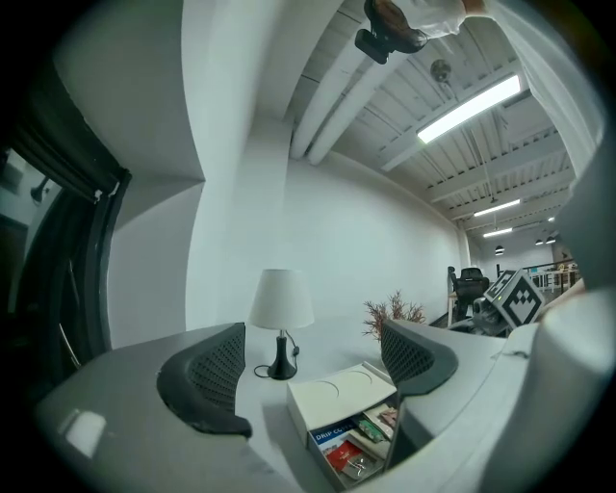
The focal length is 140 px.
Depth-wise, the spot at (433, 316) exceeds the spot at (270, 179) by 82.0 cm.
Depth-wise, the spot at (301, 122) exceeds the spot at (193, 219) by 70.7 cm.
Depth-wise, the spot at (323, 173) exceeds the spot at (295, 345) by 86.5 cm.
Measured in 3D, the distance from the spot at (301, 122) to the spot at (323, 173) is 57.0 cm.
The depth of the spot at (312, 251) is 127.4 cm.
Going straight from the spot at (270, 179) to the spot at (295, 345) covers 112.2 cm.
